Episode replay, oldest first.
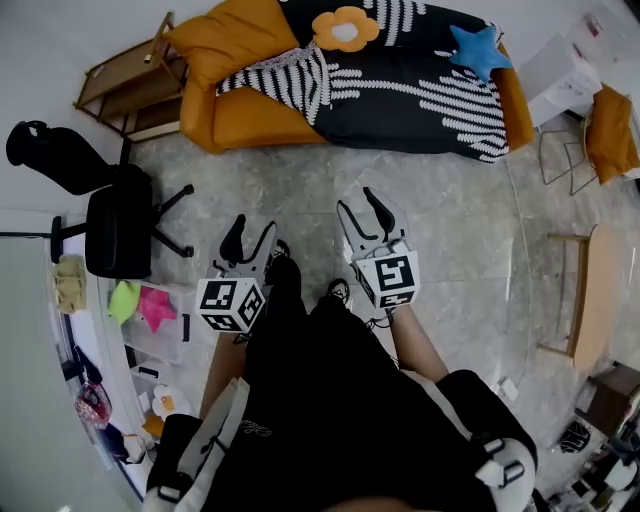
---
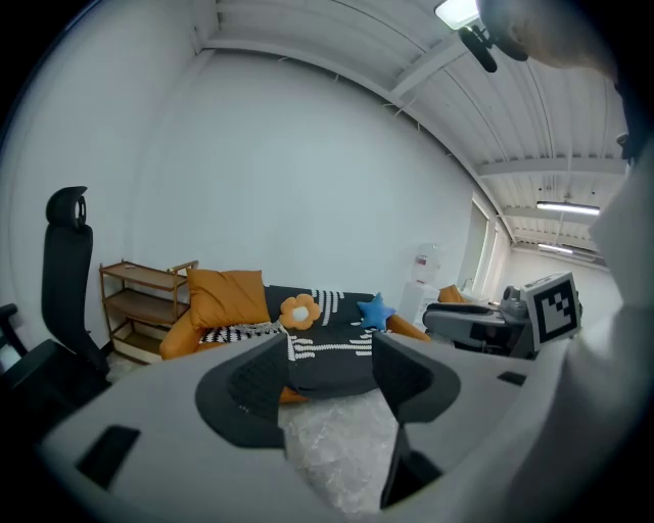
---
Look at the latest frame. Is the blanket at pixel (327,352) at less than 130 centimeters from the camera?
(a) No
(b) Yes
b
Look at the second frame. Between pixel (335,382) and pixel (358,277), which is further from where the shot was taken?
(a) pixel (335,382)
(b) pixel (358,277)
b
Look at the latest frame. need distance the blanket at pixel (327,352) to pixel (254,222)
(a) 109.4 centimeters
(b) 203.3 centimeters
a
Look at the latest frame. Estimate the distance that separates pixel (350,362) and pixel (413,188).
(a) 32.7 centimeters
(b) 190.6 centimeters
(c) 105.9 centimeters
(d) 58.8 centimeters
b
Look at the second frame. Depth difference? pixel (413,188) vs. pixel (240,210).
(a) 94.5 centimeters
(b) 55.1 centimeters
b
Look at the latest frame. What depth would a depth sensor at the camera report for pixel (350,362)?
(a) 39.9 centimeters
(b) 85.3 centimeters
b
